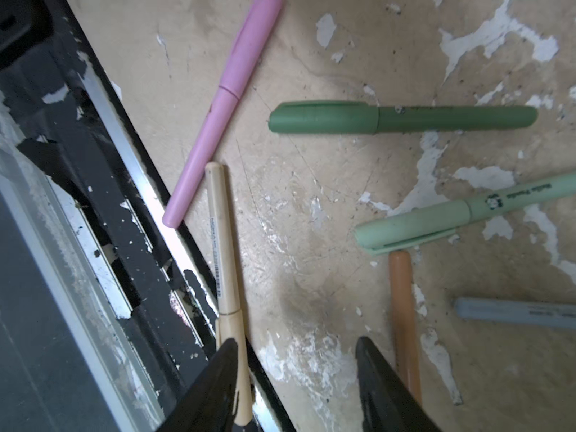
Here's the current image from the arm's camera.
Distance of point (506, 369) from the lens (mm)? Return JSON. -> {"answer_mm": 130}
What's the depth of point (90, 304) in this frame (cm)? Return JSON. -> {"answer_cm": 15}
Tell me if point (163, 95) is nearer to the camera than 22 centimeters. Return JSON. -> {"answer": true}
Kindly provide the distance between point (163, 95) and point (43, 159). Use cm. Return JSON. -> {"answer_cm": 8}
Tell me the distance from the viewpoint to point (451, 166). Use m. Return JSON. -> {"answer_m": 0.13}
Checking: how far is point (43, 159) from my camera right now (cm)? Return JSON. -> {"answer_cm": 16}
